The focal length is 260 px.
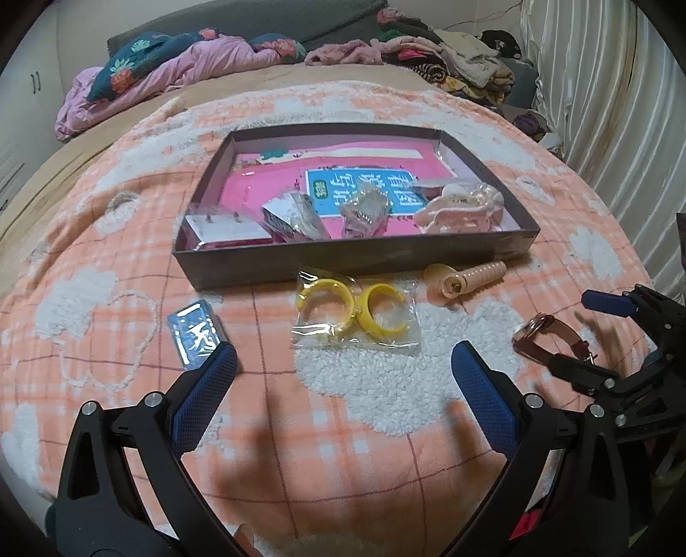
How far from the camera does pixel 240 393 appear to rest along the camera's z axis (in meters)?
0.139

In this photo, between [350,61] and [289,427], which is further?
[350,61]

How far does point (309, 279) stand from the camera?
172mm

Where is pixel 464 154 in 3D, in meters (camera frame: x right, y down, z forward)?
(0.161, -0.158, 0.299)

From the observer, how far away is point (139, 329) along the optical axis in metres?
0.150

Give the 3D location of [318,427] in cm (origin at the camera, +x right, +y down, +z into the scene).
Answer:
(-1.4, 8.9, 13.2)

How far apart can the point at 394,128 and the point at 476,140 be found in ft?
0.731

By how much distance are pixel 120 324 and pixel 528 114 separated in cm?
188.5

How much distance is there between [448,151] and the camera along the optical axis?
0.326m

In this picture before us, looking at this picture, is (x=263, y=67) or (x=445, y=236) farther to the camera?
(x=263, y=67)

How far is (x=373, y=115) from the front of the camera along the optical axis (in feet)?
1.498

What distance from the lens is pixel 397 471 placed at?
0.117 m

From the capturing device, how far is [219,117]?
43.7 centimetres

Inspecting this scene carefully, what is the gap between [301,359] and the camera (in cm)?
15.6

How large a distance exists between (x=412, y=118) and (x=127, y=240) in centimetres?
53.3

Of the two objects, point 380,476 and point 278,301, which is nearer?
point 380,476

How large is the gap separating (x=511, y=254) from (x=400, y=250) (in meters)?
0.121

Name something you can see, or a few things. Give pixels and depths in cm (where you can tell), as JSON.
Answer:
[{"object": "rose-gold watch", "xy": [542, 327], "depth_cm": 17.4}, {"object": "small blue packet", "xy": [197, 339], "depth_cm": 13.4}, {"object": "pale curtain", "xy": [600, 107]}, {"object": "dark shallow box", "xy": [343, 262], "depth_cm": 18.0}, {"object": "peach spiral hair tie", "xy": [470, 279]}]
